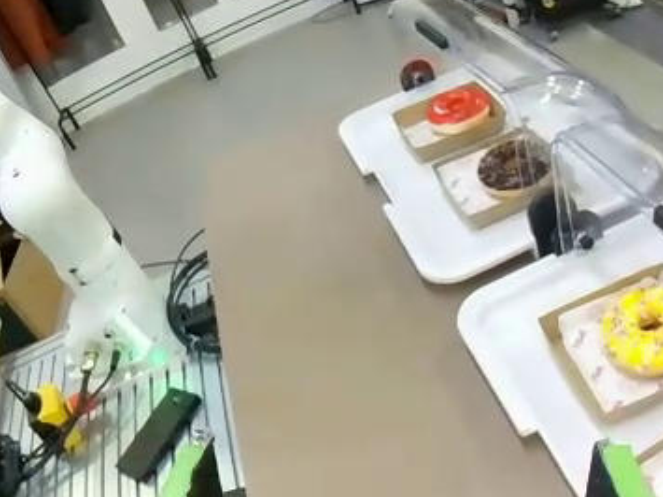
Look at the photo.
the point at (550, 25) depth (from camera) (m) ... 3.19
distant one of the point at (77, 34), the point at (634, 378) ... point at (77, 34)
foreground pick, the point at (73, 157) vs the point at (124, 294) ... point at (124, 294)
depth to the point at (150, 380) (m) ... 1.03
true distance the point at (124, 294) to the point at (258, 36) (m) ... 3.73
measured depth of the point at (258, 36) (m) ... 4.43
